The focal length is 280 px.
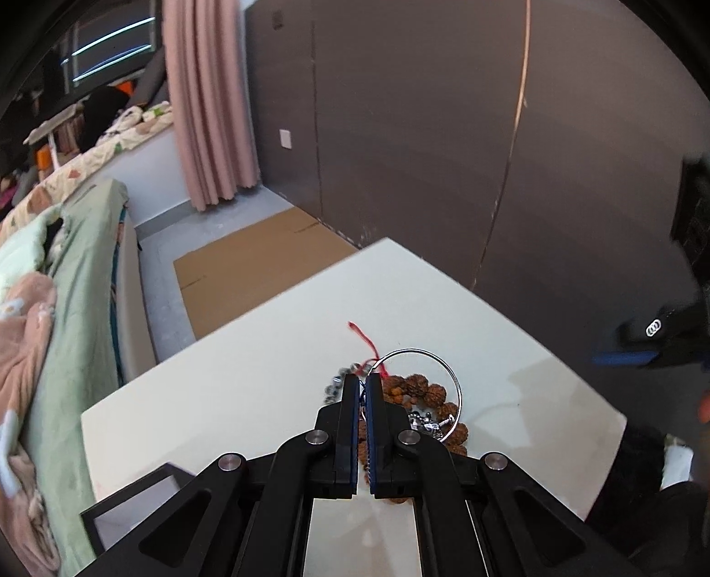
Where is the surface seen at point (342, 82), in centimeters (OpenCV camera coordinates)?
(-4.2, -66.5, 72.4)

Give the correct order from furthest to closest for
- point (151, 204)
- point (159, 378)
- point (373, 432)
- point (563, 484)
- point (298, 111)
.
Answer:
point (151, 204)
point (298, 111)
point (159, 378)
point (563, 484)
point (373, 432)

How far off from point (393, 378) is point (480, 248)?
560mm

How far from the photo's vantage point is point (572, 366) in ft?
1.712

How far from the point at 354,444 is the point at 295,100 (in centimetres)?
123.3

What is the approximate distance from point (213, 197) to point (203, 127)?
406 mm

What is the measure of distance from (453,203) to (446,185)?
0.163ft

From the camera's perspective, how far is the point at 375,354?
24.1 centimetres

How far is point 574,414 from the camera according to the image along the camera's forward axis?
0.578 ft

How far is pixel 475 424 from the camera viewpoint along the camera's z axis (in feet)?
0.617

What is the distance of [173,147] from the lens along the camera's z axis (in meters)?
1.156

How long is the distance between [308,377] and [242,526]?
17.9cm

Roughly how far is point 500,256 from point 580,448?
52.7 cm

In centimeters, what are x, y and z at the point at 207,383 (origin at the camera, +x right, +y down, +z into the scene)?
(-13.4, 8.3, 21.8)

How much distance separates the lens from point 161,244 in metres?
1.235

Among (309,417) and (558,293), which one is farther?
(558,293)

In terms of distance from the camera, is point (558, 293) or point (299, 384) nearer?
point (299, 384)

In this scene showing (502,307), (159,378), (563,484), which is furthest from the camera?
(502,307)

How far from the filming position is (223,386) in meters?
0.217

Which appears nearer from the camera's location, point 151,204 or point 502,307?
point 502,307

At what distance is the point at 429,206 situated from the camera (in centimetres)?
72.3

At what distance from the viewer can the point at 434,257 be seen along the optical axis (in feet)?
2.619

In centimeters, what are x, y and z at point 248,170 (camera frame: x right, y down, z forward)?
(-61.1, -68.7, 143.3)
